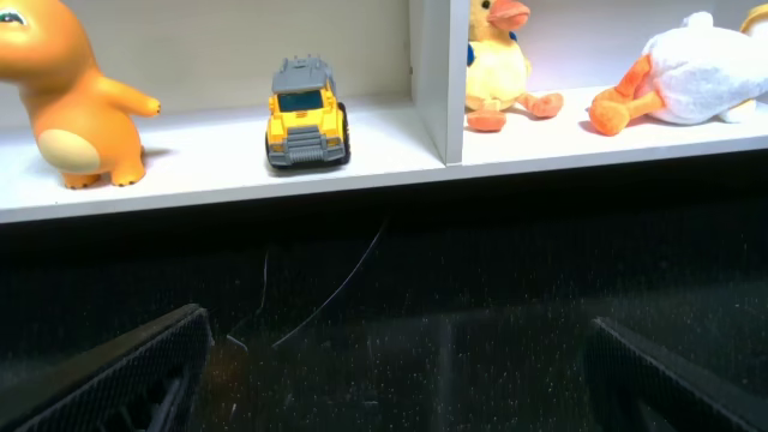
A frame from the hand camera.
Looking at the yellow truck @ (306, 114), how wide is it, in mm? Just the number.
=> 56
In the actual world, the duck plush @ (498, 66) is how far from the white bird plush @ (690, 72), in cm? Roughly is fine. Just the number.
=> 14
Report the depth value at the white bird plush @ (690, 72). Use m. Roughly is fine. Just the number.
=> 0.29
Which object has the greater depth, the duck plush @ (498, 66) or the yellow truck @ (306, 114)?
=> duck plush
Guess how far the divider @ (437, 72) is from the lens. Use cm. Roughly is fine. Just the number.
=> 30
